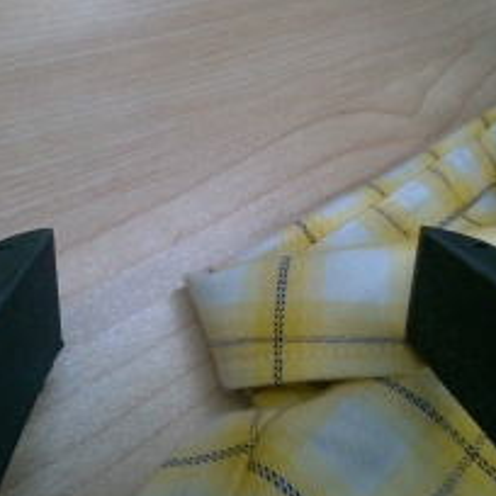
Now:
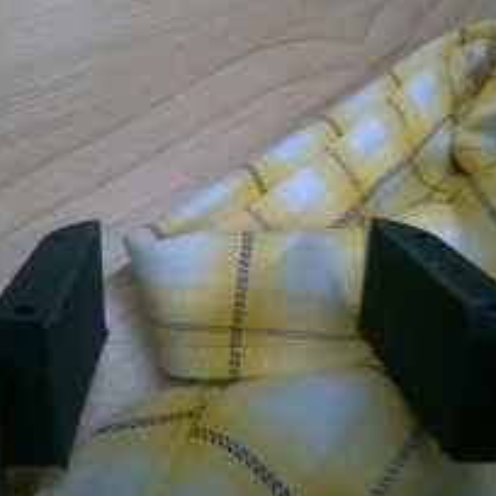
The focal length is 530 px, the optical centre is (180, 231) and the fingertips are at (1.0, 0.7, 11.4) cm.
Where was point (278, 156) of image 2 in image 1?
[325, 213]
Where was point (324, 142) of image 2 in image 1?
[370, 201]
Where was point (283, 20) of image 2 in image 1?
[344, 90]
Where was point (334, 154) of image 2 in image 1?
[380, 210]
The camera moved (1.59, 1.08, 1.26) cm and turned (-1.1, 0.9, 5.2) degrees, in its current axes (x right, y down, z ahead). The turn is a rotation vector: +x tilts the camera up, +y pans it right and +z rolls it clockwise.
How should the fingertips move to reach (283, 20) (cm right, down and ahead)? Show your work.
In image 1: (344, 90)
Lens distortion: small
Without the rotation = (344, 90) rotated by (1.1, -0.9, -5.2) degrees = (322, 66)
Shift in y = 66 − 20 = 46 px
Pixels from centre = 66 − 231 = -165 px
Depth = (focal length × move down − pixels from centre × move ahead) ÷ shift = (530 × 1.08 − (-165) × 1.26) ÷ 46 = (572.4 − (-207.9)) ÷ 46 = 780.3 ÷ 46 = 17.0 cm
Right of the camera = (x − centre x) × depth ÷ focal length = (283 − 180) × 17.0 ÷ 530 = 3.3 cm
Down from the camera = (y − centre y) × depth ÷ focal length = (20 − 231) × 17.0 ÷ 530 = -6.8 cm
Offset = (right, down, depth) − fingertips = (3.3, -6.8, 17.0) − (1.0, 0.7, 11.4) = (2.3, -7.5, 5.6) cm
Would closing now pinch that exact spot? no
